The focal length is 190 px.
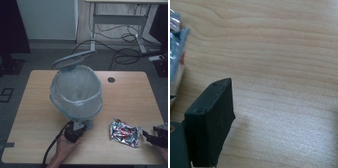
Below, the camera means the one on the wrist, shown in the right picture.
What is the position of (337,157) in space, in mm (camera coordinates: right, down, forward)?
(45, 40, 97)

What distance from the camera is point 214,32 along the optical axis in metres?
0.163

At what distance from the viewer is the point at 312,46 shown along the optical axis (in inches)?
5.47

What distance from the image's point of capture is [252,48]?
14.7cm

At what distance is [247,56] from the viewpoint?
0.143 meters

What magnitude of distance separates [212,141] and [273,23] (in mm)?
119

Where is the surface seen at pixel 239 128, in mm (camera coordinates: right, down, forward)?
(-8, 27, 115)

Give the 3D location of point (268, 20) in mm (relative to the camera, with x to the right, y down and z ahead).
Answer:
(13, -55, 162)

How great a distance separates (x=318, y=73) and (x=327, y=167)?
60mm

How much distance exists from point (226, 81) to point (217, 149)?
0.032 meters

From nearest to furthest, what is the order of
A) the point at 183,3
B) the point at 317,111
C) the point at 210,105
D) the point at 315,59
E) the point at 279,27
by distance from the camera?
the point at 210,105, the point at 317,111, the point at 315,59, the point at 279,27, the point at 183,3

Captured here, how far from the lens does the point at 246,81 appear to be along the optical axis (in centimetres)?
13.1

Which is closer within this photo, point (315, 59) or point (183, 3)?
point (315, 59)

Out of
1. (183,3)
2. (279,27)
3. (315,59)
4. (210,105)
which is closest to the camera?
(210,105)

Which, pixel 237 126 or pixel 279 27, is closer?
pixel 237 126

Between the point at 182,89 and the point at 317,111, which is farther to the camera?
the point at 182,89

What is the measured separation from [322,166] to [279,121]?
0.113 ft

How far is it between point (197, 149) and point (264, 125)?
5.1 cm

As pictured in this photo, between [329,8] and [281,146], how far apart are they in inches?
5.03

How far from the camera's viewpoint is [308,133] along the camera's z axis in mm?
106

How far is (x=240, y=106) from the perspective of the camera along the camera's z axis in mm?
122

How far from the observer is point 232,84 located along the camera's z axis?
13.2 cm

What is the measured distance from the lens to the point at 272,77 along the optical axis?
130 millimetres
